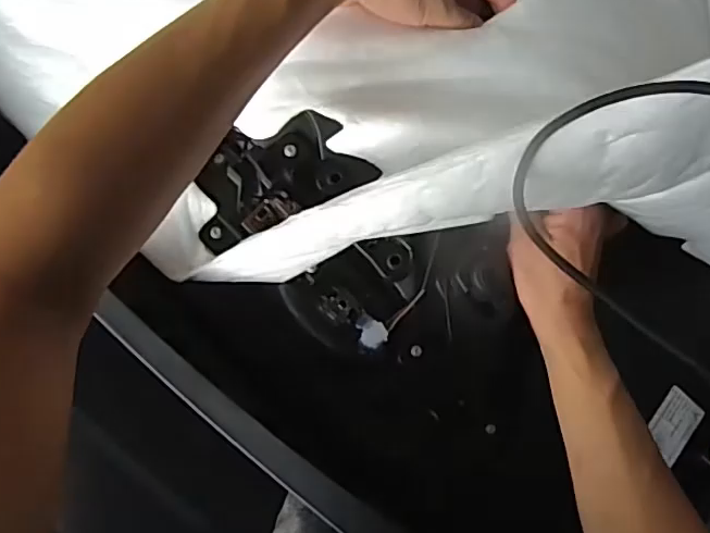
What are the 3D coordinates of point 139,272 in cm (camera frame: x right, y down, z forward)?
(-13.6, 0.5, 40.4)

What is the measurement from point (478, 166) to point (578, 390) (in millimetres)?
164

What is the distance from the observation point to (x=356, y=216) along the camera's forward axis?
1.183 feet

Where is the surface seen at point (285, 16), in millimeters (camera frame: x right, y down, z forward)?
(-35, -115, 293)

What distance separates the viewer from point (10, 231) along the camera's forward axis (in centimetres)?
20.0

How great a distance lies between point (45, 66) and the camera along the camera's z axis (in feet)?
1.250

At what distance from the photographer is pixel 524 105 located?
0.378 m

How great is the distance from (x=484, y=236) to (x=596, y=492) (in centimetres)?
17.7

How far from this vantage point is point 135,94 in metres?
0.230

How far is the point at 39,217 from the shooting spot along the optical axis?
203mm

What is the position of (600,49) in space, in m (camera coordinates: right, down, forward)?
(0.155, -0.140, 0.392)

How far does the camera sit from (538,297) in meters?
0.413

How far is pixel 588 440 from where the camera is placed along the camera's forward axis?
0.386m

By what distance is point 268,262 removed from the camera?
1.293 feet
